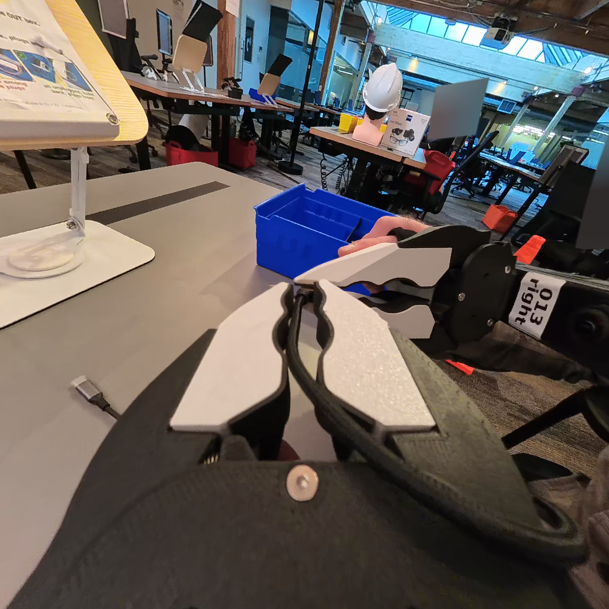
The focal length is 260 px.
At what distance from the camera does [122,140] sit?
1.065ft

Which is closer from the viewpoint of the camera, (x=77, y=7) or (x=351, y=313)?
(x=351, y=313)

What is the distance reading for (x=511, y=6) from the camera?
4728 mm

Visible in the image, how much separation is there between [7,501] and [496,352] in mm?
435

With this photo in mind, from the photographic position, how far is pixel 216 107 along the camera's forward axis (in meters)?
2.380

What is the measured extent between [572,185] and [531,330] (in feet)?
8.947

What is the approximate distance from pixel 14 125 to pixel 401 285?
364 millimetres

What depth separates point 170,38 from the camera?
2762mm

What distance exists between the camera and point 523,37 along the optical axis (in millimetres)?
4988

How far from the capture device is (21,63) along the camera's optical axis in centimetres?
25.5

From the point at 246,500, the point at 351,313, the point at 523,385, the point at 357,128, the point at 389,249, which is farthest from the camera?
the point at 357,128

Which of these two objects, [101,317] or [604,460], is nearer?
[604,460]

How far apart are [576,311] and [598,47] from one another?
832.6cm

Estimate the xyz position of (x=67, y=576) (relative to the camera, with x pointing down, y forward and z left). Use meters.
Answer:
(0.043, 0.041, 0.038)

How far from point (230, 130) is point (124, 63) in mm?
1422

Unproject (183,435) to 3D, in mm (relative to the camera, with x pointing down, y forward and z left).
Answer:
(31, 61, 29)

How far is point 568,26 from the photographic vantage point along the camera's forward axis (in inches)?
183.61

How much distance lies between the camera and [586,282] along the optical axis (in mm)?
142

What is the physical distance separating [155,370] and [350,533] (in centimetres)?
27.7

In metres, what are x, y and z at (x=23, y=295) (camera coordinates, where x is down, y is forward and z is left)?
(-0.011, 0.294, 0.322)

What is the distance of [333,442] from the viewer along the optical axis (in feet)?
0.813

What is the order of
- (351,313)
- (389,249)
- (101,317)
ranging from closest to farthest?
1. (351,313)
2. (389,249)
3. (101,317)

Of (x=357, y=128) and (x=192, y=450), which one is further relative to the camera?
(x=357, y=128)
